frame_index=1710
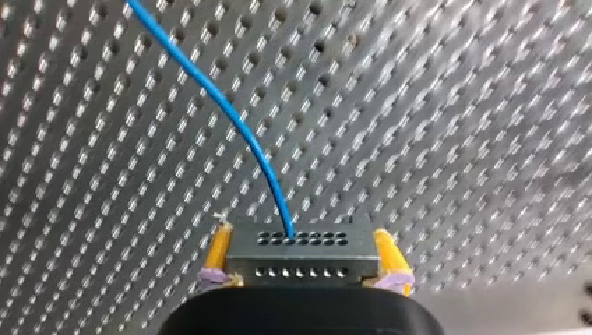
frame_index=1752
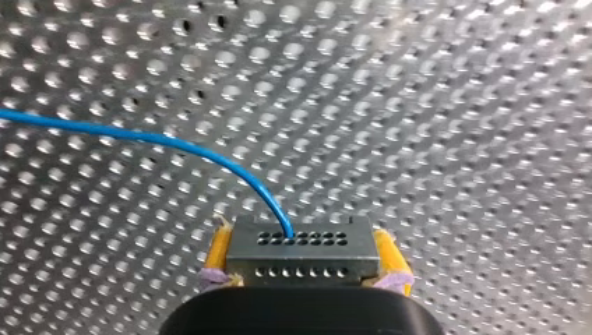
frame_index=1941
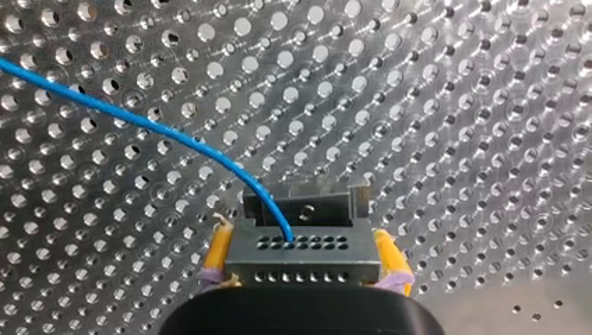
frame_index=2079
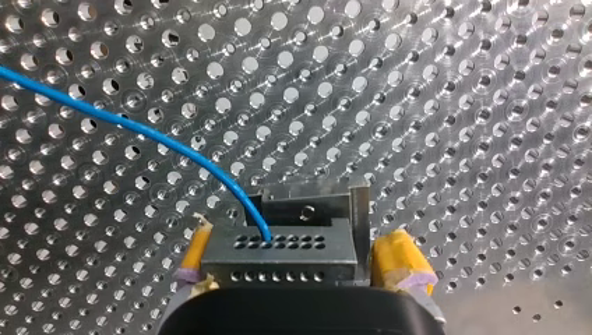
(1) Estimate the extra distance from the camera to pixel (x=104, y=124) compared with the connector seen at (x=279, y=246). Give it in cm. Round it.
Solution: 13
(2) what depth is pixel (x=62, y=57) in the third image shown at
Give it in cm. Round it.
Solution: 23
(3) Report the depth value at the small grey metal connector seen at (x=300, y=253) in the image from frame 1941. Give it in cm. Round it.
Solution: 11
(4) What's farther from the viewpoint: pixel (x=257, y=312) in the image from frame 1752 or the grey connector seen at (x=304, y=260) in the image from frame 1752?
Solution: grey connector seen at (x=304, y=260) in the image from frame 1752
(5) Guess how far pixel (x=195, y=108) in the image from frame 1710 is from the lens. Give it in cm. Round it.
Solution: 26
